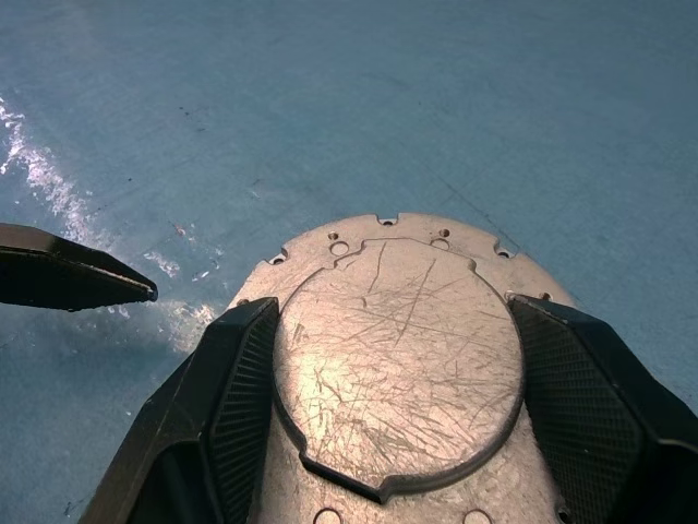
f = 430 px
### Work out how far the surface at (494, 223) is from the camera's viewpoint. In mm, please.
~193 mm.

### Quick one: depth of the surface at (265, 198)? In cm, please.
~20.6 cm.

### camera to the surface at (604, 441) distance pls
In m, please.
~0.066 m.

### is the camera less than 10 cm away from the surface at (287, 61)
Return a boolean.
False

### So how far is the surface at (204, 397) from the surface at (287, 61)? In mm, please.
~261 mm.

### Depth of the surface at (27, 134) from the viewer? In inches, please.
~9.5 in.

